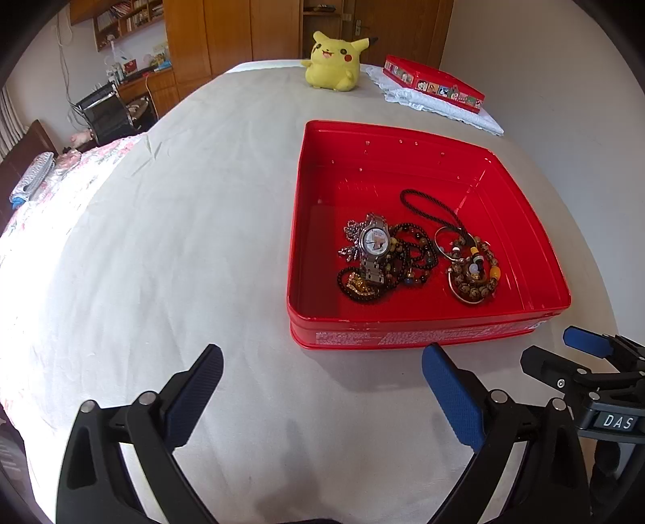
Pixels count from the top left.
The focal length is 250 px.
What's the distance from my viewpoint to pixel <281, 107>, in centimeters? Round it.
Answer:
Its depth is about 40 centimeters.
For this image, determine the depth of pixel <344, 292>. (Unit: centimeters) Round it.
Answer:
It's roughly 21 centimeters from the lens.
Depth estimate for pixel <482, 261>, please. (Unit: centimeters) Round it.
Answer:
Approximately 20 centimeters.
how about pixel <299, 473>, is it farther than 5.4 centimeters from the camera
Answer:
yes
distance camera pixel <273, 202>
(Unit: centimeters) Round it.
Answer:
26 centimeters.
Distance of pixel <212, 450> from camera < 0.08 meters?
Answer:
no
